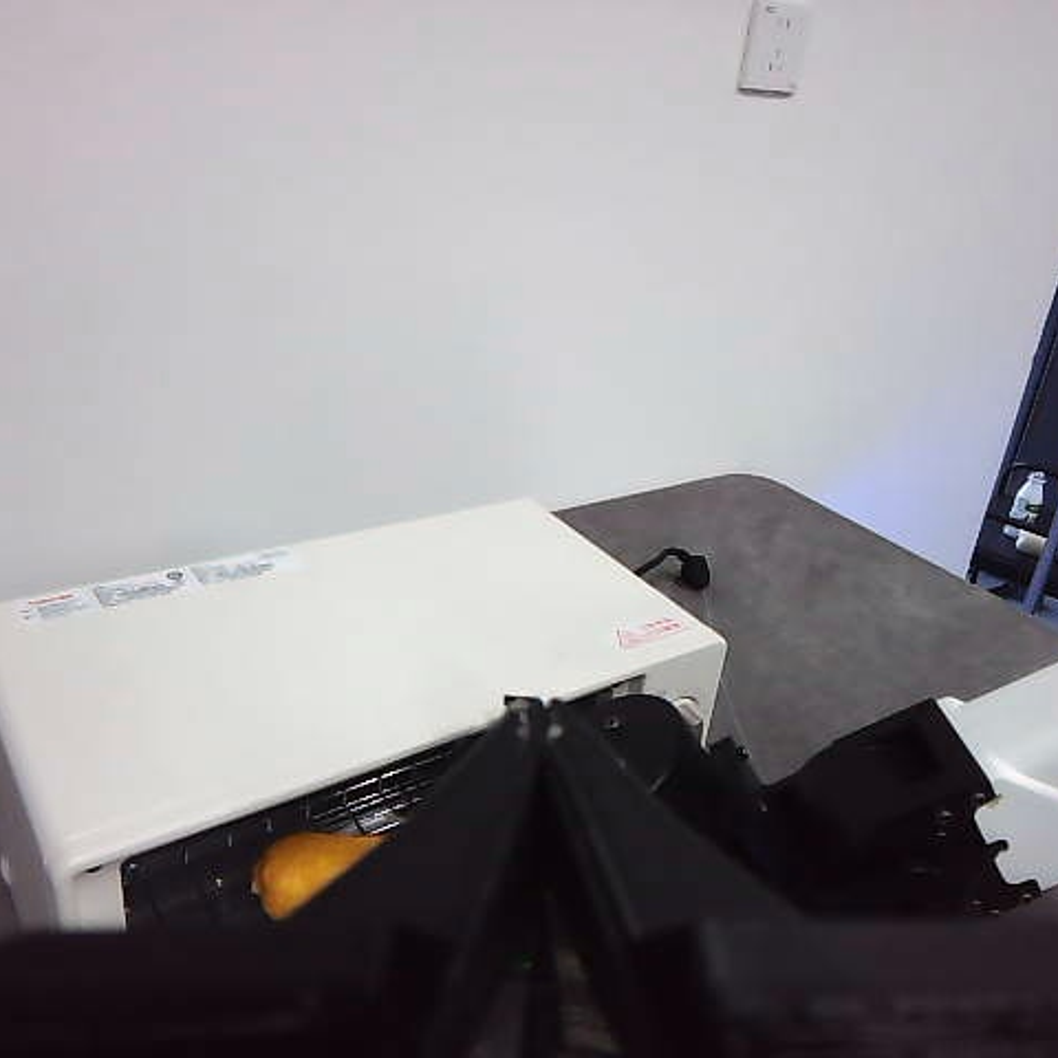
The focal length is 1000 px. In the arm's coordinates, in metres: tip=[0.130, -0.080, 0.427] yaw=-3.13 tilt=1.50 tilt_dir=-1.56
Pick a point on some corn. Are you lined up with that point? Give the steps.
Corn: at (305, 867)
Going straight down, the gripper lands: below the picture
Gap right in the picture ≈ -0.083 m
Gap up in the picture ≈ 0.255 m
Picture right, in the arm's axes = (cos(yaw), sin(yaw)) = (cos(-3.13), sin(-3.13)) = (-1.000, -0.012)
Picture up, in the arm's axes = (-sin(yaw), cos(yaw)) = (0.012, -1.000)
Move = gap right × picture right + gap up × picture up = -0.083 × (-1.000, -0.012) + 0.255 × (0.012, -1.000) = (0.086, -0.254) m
New position = tip + move = (0.130, -0.080) + (0.086, -0.254) = (0.216, -0.334) m
Distance to move = √(0.086² + (-0.254)²) = 0.268 m
Lined up (within 0.02 m)? 0.268 ≥ 0.02, so no
